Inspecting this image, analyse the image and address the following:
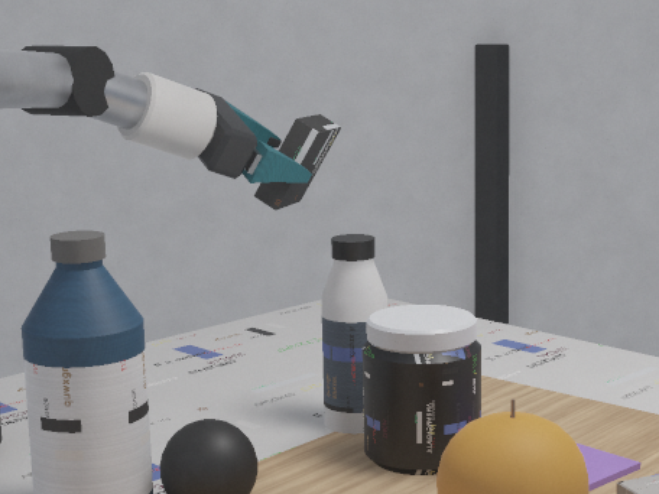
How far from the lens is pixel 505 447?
0.685 m

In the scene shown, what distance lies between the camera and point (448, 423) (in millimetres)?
825

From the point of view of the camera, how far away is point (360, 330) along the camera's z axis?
0.902 meters

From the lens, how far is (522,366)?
3.490 feet

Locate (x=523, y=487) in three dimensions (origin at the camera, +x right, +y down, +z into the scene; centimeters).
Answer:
(9.9, 12.3, 67.5)

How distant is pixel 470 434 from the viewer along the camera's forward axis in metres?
0.703

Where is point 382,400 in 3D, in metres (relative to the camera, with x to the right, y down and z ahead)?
(0.033, 0.096, 0.831)

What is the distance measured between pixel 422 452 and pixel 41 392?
0.236 metres

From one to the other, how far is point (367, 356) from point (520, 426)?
0.534 ft

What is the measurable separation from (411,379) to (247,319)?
1.423 feet

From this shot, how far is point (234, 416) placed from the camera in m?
0.961

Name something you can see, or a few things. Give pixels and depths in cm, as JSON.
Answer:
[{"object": "box", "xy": [304, 152], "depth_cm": 127.3}, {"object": "bottle", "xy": [87, 396], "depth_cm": 74.4}, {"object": "ball", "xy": [208, 468], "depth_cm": 75.4}]

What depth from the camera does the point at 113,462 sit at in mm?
756

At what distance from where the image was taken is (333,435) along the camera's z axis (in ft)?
3.000
